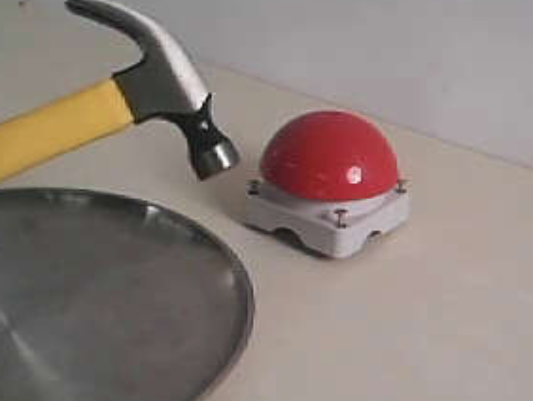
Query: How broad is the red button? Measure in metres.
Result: 0.086 meters.
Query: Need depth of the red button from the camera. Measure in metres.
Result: 0.583 meters.
